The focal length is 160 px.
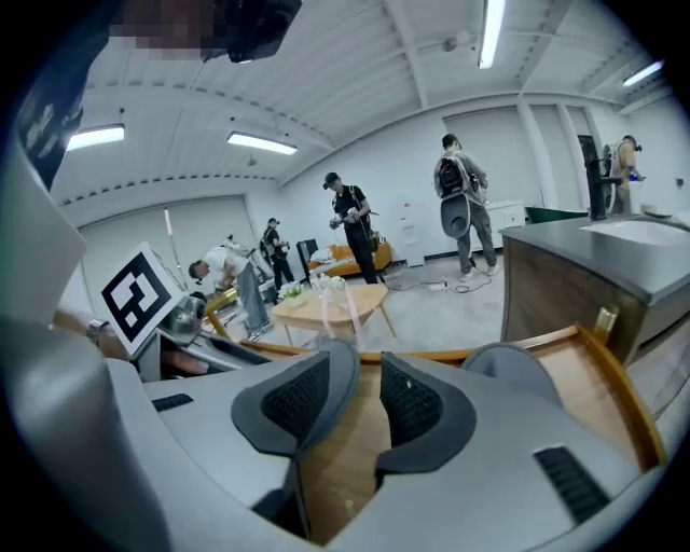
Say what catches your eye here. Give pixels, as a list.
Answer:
- dark counter (587, 270)

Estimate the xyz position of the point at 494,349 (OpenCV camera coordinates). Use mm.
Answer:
(153, 80, 135)

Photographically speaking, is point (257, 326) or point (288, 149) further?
point (288, 149)

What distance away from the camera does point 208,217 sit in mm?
2578

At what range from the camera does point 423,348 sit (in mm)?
1017

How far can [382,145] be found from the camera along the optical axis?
254.1cm

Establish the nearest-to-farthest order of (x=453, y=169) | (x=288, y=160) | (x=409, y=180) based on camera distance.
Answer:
(x=453, y=169), (x=409, y=180), (x=288, y=160)

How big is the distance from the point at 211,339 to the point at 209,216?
3.917 meters

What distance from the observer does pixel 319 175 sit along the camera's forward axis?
3.276 metres

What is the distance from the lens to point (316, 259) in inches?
143.32

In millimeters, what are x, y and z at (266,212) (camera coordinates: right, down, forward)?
(-2091, -1534, 3550)

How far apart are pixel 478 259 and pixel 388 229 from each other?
166.0cm

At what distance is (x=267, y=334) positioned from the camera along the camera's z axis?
185.0cm

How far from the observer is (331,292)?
0.941 meters

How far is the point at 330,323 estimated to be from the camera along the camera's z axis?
86.8 cm

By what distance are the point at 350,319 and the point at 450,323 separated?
0.853 metres

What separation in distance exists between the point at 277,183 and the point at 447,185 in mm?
4018

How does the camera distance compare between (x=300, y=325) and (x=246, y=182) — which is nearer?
(x=300, y=325)
